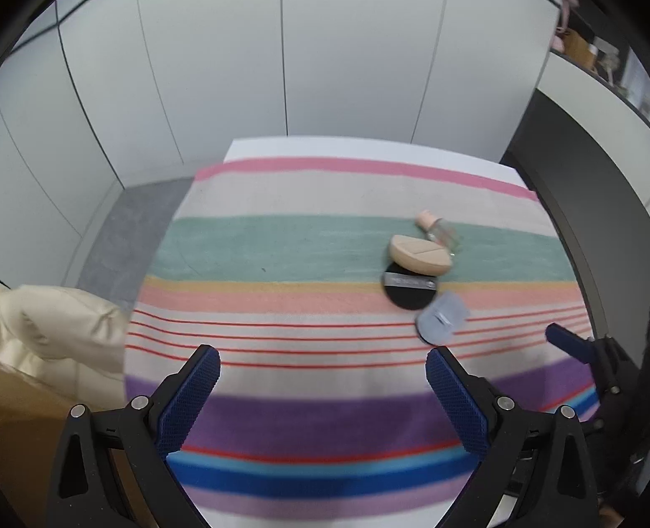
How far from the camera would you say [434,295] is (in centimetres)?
22.9

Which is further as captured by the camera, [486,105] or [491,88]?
[486,105]

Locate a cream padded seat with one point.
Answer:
(60,323)

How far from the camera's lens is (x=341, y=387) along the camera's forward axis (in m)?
0.194

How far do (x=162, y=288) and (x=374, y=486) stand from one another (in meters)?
0.273

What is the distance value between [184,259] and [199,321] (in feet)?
0.253

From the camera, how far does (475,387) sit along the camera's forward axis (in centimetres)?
7.3

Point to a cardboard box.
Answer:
(14,415)

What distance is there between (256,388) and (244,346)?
3.9 centimetres

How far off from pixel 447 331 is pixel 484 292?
7.8cm

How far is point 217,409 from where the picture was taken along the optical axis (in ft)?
0.578

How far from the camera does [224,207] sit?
29.1cm

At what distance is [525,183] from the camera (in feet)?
3.781

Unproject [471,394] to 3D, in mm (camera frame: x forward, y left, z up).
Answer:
(70, -51, -44)

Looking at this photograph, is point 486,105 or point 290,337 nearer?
point 290,337

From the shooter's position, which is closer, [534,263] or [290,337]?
[290,337]

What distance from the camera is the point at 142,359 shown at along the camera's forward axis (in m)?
0.177

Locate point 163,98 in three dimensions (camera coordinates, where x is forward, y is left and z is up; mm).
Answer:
(659, 588, 621)

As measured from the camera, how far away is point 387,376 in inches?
7.84
